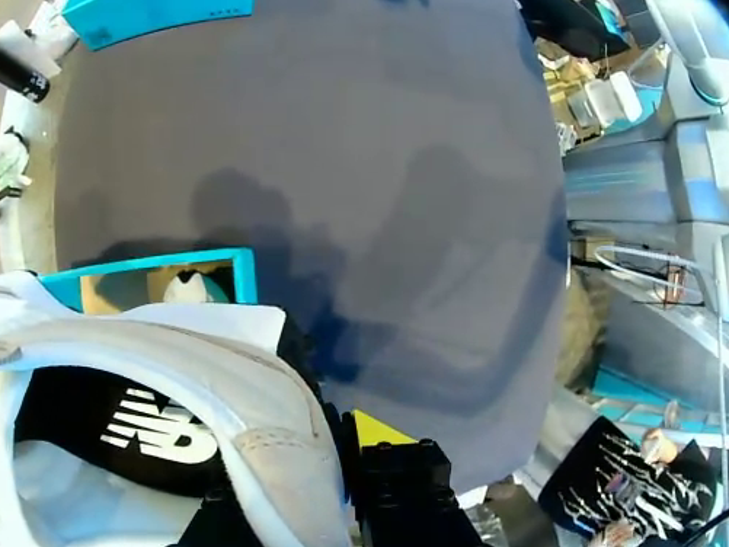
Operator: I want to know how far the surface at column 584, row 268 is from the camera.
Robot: 125.2 cm.
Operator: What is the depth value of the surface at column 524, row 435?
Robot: 62.0 cm.
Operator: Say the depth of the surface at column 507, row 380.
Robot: 56.7 cm.
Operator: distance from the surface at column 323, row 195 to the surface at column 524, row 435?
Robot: 71.7 cm.
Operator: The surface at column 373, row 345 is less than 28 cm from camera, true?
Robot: No.
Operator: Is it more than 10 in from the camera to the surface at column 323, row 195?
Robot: Yes.
